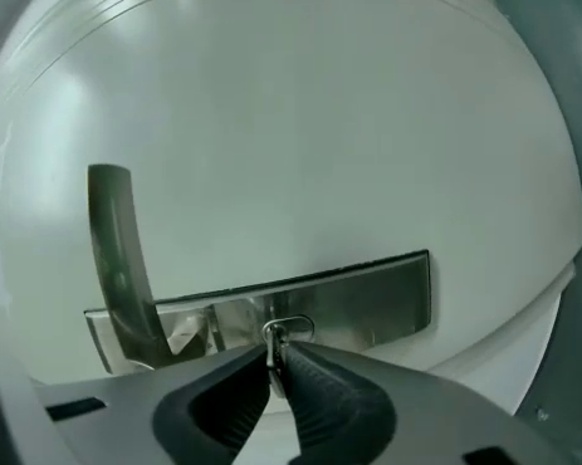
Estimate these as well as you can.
measured depth of the spot at pixel x=433, y=182 (inches) = 6.5
d(the spot at pixel x=239, y=142, the spot at pixel x=358, y=180) (inches) = 4.1
measured depth of the spot at pixel x=316, y=288 (inches) = 5.8
the spot at pixel x=239, y=142 distance from lens (inches) = 5.8
the spot at pixel x=280, y=128 camera distance (inches) = 5.9
depth of the spot at pixel x=155, y=267 (inches) = 5.6
measured depth of the spot at pixel x=358, y=180 (inches) = 6.2
